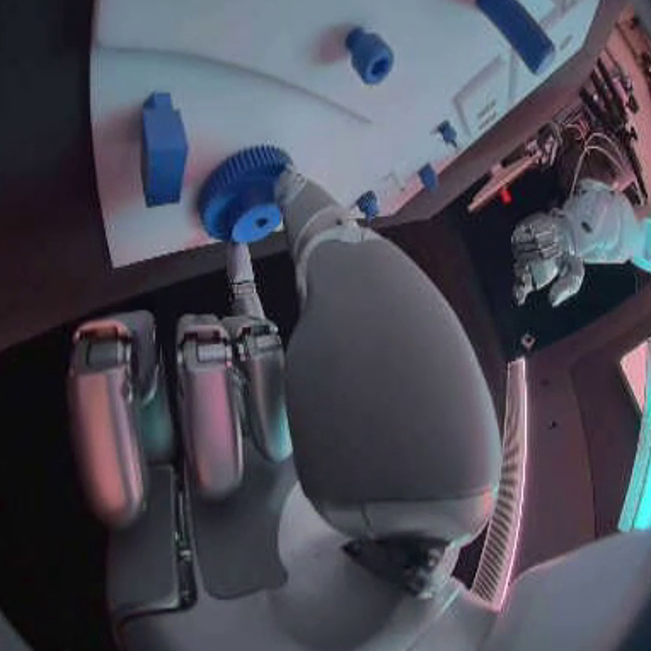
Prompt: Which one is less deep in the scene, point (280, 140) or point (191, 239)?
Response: Point (280, 140)

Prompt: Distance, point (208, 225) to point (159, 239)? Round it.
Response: About 0.04 m

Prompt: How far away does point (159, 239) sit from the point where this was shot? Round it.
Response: About 0.11 m

